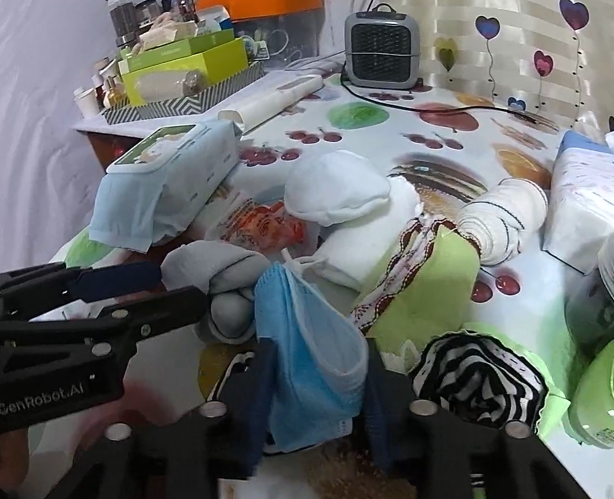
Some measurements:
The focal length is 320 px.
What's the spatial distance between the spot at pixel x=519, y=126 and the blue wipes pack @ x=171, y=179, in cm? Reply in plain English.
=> distance from the spot at pixel x=519, y=126 to the blue wipes pack @ x=171, y=179 is roughly 44 centimeters
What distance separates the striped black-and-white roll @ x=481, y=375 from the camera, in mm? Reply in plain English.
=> The distance between the lens and the striped black-and-white roll @ x=481, y=375 is 110 millimeters.
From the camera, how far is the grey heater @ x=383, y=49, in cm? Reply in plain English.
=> The grey heater @ x=383, y=49 is at a depth of 42 centimeters.
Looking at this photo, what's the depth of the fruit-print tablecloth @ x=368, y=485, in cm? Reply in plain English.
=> Seen from the camera, the fruit-print tablecloth @ x=368, y=485 lies at a depth of 12 centimeters.
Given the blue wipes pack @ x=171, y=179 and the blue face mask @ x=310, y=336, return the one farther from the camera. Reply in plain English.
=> Measured from the camera, the farther of the blue wipes pack @ x=171, y=179 and the blue face mask @ x=310, y=336 is the blue wipes pack.
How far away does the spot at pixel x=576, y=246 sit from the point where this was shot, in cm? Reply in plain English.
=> The range from the camera to the spot at pixel x=576, y=246 is 17 centimeters.
